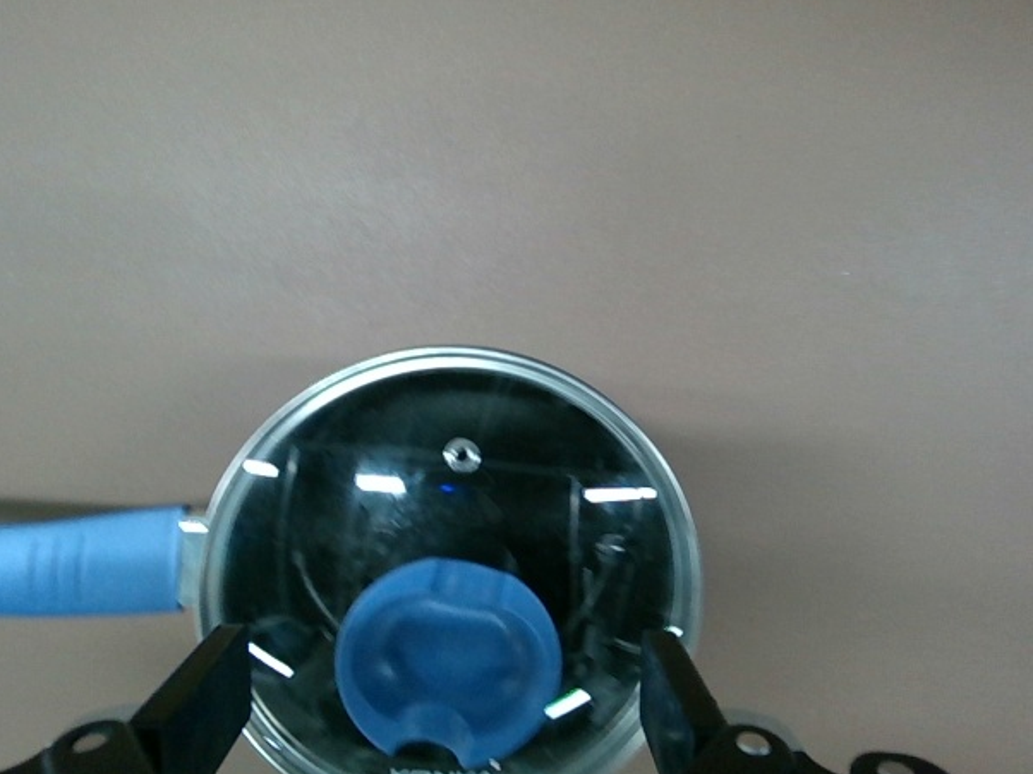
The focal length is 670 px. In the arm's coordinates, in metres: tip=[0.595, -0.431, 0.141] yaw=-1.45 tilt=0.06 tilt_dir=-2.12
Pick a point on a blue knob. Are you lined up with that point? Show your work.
Blue knob: pixel (445, 661)
Where the gripper would land: (448, 617)
Gap right in the image: about -0.002 m
Gap up in the image: about -0.013 m
Image right, in the arm's axes = (cos(yaw), sin(yaw)) = (cos(-1.45), sin(-1.45)) = (0.121, -0.993)
Image up, in the arm's axes = (-sin(yaw), cos(yaw)) = (0.993, 0.121)
Move = gap right * image right + gap up * image up = -0.002 * (0.121, -0.993) + (-0.013) * (0.993, 0.121) = (-0.013, 0.000) m
Target = tip + move = (0.595, -0.431) + (-0.013, 0.000) = (0.582, -0.431) m
Length of the move = sqrt((-0.013)^2 + 0.000^2) = 0.013 m
Lined up (within 0.02 m)? 0.013 < 0.02, so yes
